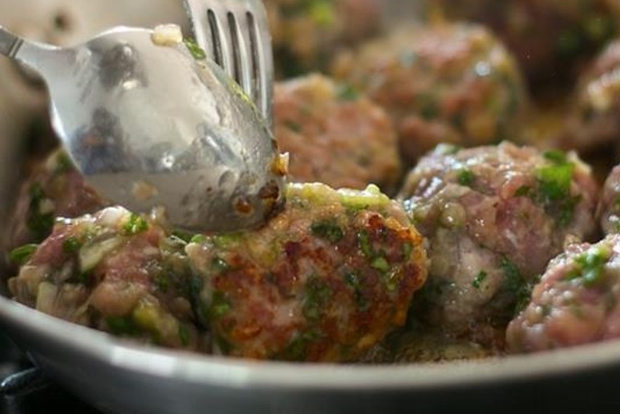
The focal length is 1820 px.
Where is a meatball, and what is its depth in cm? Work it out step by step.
Pixel: (310, 276)
Edge pixels: (198, 312), (424, 244)
Size in pixels = √((424 − 198)² + (312 − 244)²) = 236 px
Physical size ≈ 4.8 cm
Distance from the camera = focal length × physical size / size in pixels = 1820 × 4.8 / 236 = 37.0 cm
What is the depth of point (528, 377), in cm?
30.8
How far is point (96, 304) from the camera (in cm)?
36.9
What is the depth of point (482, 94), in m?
0.466
